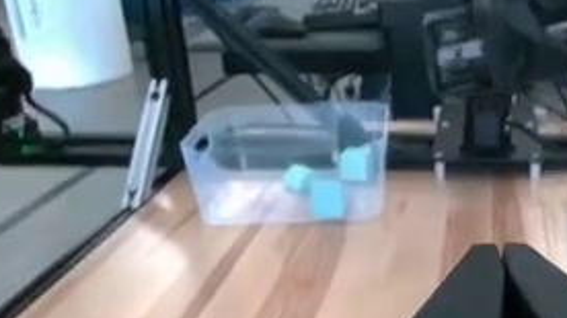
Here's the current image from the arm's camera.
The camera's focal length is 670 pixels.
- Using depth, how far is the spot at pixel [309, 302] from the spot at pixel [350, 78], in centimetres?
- Straight line: 75.8 centimetres.
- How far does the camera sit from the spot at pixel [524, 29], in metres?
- Around 0.427 metres.
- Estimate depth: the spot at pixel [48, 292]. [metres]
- Its depth is about 0.590 metres.
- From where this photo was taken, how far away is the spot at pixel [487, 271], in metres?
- It's 0.089 metres away.
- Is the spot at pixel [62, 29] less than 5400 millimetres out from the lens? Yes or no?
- Yes.
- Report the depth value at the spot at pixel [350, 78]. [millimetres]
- Maybe 1230 millimetres.
